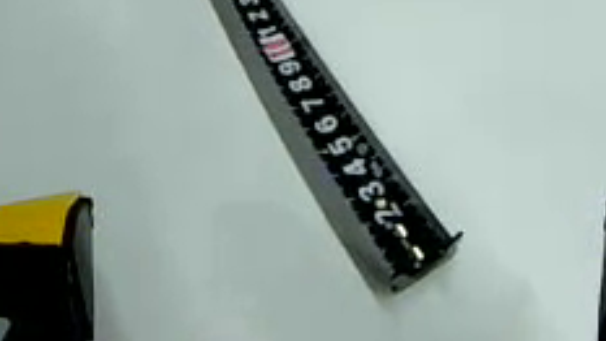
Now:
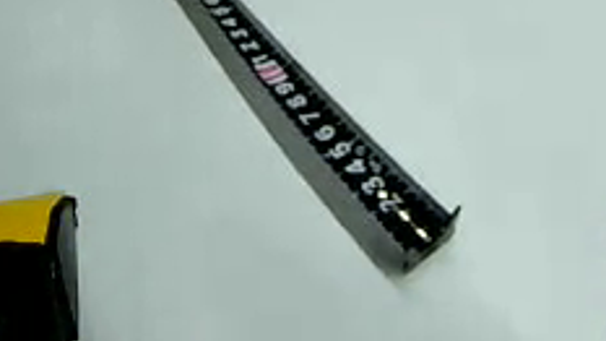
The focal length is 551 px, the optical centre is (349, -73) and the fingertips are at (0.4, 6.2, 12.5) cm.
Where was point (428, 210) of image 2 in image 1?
[427, 228]
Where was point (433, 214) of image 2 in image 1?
[432, 233]
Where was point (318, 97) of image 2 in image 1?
[324, 81]
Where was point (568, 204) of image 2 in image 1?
[576, 204]
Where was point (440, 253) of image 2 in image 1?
[434, 275]
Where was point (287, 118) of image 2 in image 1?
[287, 104]
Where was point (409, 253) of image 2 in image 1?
[398, 278]
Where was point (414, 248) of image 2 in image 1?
[405, 273]
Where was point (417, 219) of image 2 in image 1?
[414, 237]
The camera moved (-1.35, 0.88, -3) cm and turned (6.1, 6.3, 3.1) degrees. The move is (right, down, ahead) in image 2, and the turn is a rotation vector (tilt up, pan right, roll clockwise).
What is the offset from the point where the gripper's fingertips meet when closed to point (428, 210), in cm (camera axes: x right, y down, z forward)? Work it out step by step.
In image 1: (427, 228)
Lens distortion: significant, but it mostly cancels in the depth
Without the rotation = (427, 228) rotated by (-6.1, -6.3, -3.1) degrees = (388, 302)
Parallax in y = 302 − 210 = 92 px
Pixels from centre = 302 − (-73) = 375 px
Depth = (focal length × move down − pixels from centre × move ahead) ÷ parallax = (551 × 0.88 − 375 × (-3)) ÷ 92 = (484.88 − (-1125)) ÷ 92 = 1609.88 ÷ 92 = 17.5 cm
Right of the camera ≈ 2.7 cm
Down from the camera ≈ 10.1 cm
Offset = (right, down, depth) − fingertips = (2.7, 10.1, 17.5) − (0.4, 6.2, 12.5) = (2.3, 3.9, 5.0) cm
If I closed now, would that point be between the fingertips? no
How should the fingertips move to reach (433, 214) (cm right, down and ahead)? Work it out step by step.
In image 1: (432, 233)
Lens distortion: significant, but it mostly cancels in the depth
Without the rotation = (432, 233) rotated by (-6.1, -6.3, -3.1) degrees = (393, 307)
Parallax in y = 307 − 214 = 93 px
Pixels from centre = 307 − (-73) = 380 px
Depth = (focal length × move down − pixels from centre × move ahead) ÷ parallax = (551 × 0.88 − 380 × (-3)) ÷ 93 = (484.88 − (-1140)) ÷ 93 = 1624.88 ÷ 93 = 17.5 cm
Right of the camera ≈ 2.9 cm
Down from the camera ≈ 10.2 cm
Offset = (right, down, depth) − fingertips = (2.9, 10.2, 17.5) − (0.4, 6.2, 12.5) = (2.5, 4.0, 5.0) cm
If I closed now, would that point be between the fingertips? no
